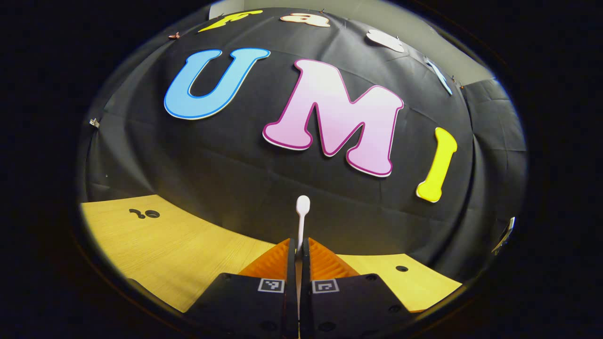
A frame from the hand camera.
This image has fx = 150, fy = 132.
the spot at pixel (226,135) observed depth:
12.9 in
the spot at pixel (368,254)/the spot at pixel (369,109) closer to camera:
the spot at pixel (369,109)
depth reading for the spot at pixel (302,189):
14.2 in
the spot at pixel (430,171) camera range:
14.5 in
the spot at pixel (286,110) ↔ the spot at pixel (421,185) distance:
18.8 in
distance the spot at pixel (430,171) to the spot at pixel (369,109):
12.5 in
